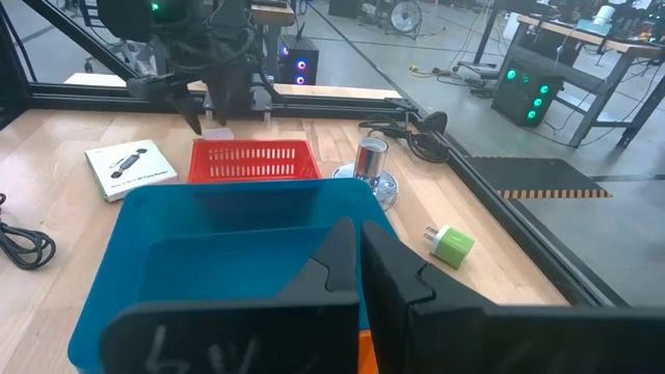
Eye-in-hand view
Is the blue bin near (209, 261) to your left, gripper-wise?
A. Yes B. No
A
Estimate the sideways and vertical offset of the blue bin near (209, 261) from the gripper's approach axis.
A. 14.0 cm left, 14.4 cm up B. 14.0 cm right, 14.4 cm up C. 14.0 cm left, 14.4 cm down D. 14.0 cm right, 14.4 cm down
C
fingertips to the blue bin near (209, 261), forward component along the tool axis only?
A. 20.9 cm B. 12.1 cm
A
